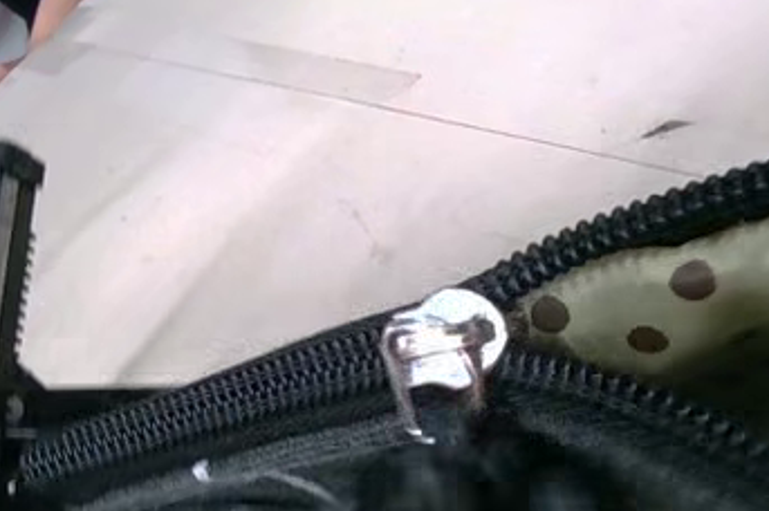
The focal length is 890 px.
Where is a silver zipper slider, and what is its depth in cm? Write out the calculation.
Position in the image: (442, 341)
Opposite edges: (393, 389), (506, 329)
Size in pixels = sqrt((506 - 393)^2 + (389 - 329)^2) = 128 px
Real size: about 1.2 cm
Distance from the camera = focal length * real size / size in pixels = 890 * 1.2 / 128 = 8.3 cm
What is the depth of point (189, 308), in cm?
33.1
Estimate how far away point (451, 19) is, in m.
0.354
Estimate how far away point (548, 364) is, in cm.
8.0
